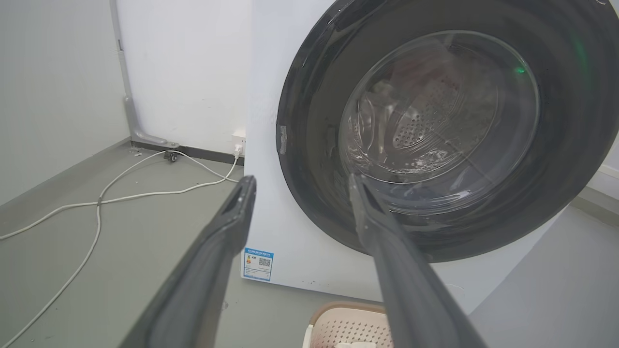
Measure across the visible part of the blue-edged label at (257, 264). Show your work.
Real span ~ 7.0 cm
Endpoints: (243, 262), (272, 267)
Span in pixels = sqrt((272 - 243)**2 + (267 - 262)**2) = 29 px
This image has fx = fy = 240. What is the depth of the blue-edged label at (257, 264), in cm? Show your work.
Distance = focal length * real span / span in pixels = 240 * 7.0 / 29 = 57.9 cm
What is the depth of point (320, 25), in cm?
30.4
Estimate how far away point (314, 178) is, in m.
0.414
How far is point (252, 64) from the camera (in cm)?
35.2
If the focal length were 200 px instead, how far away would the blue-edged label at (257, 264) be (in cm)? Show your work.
Distance = focal length * real span / span in pixels = 200 * 7.0 / 29 = 48.3 cm
